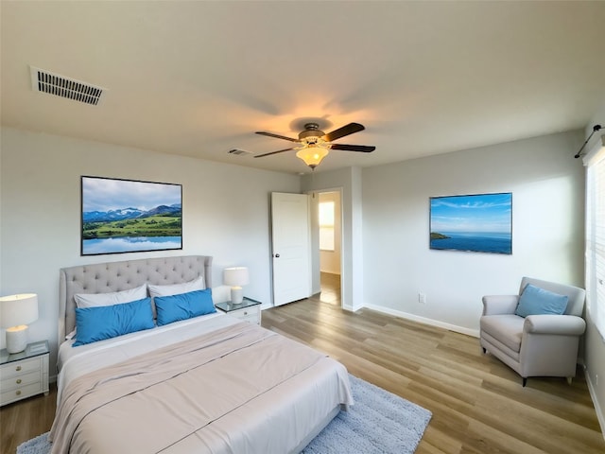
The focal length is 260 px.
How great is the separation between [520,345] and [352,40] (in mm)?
3062

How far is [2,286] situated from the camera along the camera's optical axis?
8.24 feet

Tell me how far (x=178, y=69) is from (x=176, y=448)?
2.13 metres

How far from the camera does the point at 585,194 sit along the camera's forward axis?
9.05ft

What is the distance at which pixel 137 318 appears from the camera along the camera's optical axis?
274cm

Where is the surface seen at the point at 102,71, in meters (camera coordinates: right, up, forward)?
(-1.26, 0.98, 1.64)

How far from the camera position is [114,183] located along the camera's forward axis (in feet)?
10.4

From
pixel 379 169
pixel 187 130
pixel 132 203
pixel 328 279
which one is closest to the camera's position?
pixel 187 130

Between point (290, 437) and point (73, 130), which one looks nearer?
point (290, 437)

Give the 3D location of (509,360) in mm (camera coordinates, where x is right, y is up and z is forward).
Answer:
(2124, -1369, 2652)

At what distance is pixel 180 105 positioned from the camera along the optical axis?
6.93ft

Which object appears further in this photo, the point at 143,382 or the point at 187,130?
the point at 187,130

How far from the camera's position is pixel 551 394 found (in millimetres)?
2367

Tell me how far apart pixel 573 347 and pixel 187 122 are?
422cm

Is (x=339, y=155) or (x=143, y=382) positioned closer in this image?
(x=143, y=382)

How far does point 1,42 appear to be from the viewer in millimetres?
1370

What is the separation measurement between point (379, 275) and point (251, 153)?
9.79 ft

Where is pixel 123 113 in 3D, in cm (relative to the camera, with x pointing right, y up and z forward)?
(-157, 99, 227)

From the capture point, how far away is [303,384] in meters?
1.82

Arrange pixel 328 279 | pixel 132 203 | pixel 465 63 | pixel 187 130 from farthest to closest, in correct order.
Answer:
pixel 328 279 > pixel 132 203 > pixel 187 130 > pixel 465 63

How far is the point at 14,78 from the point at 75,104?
39cm

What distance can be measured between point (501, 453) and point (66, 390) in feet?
10.1

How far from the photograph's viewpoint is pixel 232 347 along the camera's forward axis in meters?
2.35
